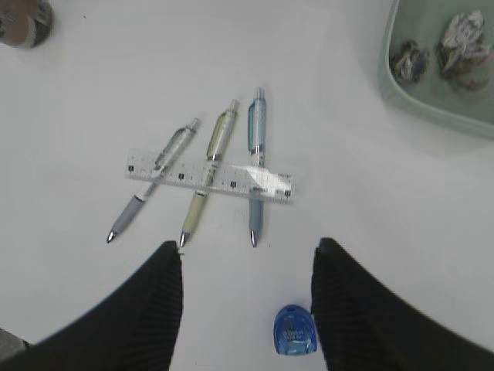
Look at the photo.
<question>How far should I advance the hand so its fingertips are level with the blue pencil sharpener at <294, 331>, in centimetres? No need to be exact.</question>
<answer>14</answer>
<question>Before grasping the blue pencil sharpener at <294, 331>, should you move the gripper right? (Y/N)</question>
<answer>Y</answer>
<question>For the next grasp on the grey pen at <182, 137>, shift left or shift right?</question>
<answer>left</answer>
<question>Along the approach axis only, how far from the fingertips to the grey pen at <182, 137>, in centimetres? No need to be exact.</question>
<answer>24</answer>
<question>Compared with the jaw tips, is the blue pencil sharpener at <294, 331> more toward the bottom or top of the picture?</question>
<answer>bottom</answer>
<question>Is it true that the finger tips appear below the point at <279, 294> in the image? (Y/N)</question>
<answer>N</answer>
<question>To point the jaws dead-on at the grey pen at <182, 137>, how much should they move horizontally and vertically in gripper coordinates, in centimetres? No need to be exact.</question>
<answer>6 to the left and 5 down</answer>
